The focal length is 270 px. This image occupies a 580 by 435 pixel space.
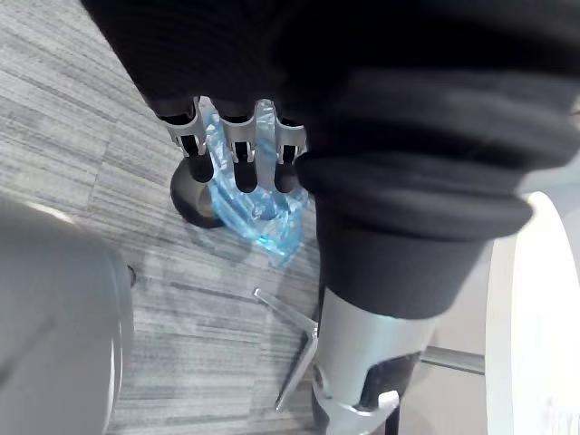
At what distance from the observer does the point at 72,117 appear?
507 mm

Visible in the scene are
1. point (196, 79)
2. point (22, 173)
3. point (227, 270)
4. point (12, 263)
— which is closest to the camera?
point (196, 79)

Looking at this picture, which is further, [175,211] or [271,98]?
[175,211]

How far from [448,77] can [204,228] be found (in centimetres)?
65.5

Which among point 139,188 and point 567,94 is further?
point 139,188

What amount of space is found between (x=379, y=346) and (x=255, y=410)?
77.6 centimetres

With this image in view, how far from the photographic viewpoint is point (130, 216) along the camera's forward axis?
0.553 m

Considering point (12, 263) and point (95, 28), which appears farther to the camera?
point (95, 28)

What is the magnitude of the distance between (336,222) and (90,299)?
19.2cm

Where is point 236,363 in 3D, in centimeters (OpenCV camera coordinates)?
(-14.8, 33.6, 67.0)

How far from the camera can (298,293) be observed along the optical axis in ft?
2.636

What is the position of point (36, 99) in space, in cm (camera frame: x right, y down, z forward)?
(-46.1, -22.7, 47.7)

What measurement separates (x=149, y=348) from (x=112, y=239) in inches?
9.11

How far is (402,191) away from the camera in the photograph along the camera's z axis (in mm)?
49

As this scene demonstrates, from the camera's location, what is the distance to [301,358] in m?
0.786

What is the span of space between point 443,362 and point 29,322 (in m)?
0.649

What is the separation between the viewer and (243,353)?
684 millimetres

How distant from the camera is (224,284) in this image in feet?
2.197

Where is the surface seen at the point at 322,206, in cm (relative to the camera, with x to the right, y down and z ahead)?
(0.6, -0.5, 6.2)

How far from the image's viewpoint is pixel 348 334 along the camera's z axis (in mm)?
64

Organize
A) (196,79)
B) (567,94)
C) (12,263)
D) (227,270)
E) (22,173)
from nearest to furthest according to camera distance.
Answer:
(567,94) → (196,79) → (12,263) → (22,173) → (227,270)

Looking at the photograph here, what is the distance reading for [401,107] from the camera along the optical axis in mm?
46

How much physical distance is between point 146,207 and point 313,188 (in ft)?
1.984
